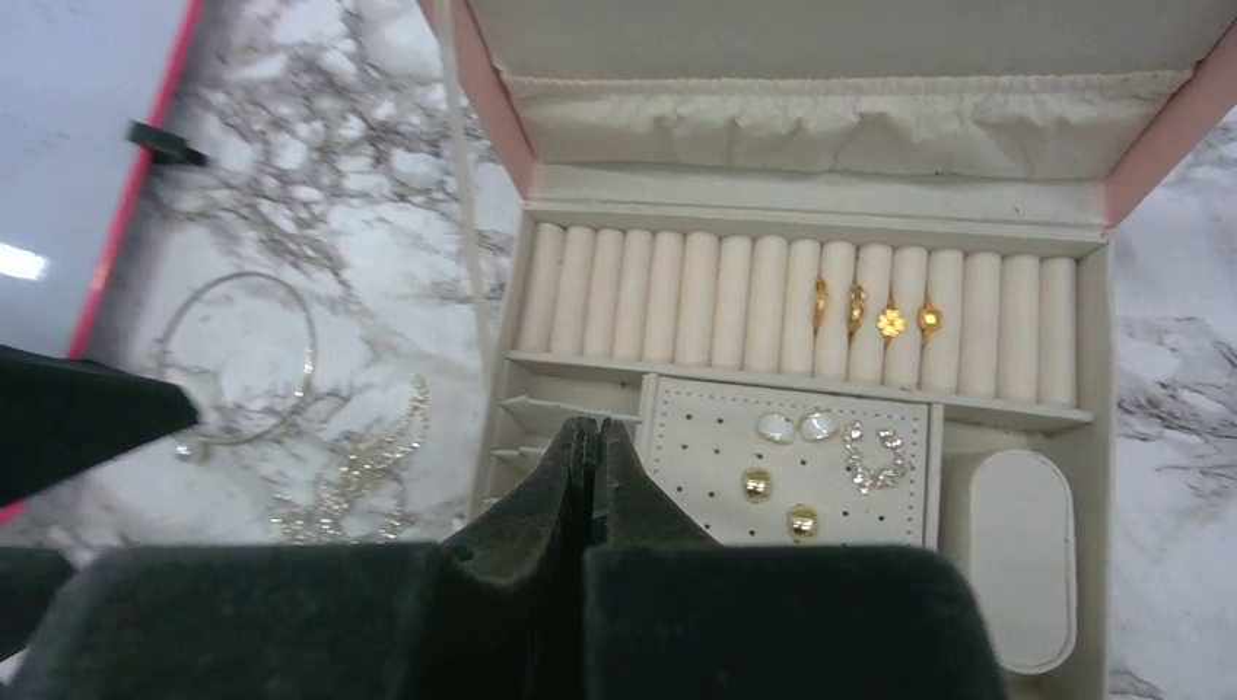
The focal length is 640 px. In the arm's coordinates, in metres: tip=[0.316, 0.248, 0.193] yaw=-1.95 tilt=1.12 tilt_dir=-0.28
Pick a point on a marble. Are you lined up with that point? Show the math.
Marble: at (320, 204)
Where the gripper would land if it went straight down: (685, 474)
Gap right in the image ≈ -0.223 m
Gap up in the image ≈ 0.168 m
Image right, in the arm's axes = (cos(yaw), sin(yaw)) = (cos(-1.95), sin(-1.95)) = (-0.370, -0.929)
Image up, in the arm's axes = (-sin(yaw), cos(yaw)) = (0.929, -0.370)
Move = gap right * image right + gap up * image up = -0.223 * (-0.370, -0.929) + 0.168 * (0.929, -0.370) = (0.239, 0.145) m
Goal = tip + move = (0.316, 0.248) + (0.239, 0.145) = (0.555, 0.393) m
Distance to move = sqrt(0.239^2 + 0.145^2) = 0.280 m
Lined up (within 0.02 m)? 0.280 >= 0.02, so no
